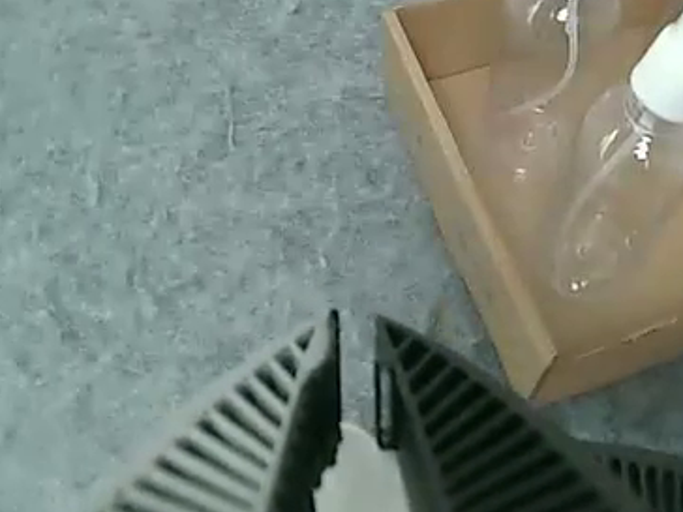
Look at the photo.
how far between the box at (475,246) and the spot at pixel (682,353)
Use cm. Around 9.0 cm.
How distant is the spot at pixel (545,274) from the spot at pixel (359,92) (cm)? The distance is about 12.1 cm.
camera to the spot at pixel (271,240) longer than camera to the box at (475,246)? Yep
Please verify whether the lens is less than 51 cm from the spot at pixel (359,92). Yep
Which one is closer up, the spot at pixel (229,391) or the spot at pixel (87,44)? The spot at pixel (229,391) sits closer.
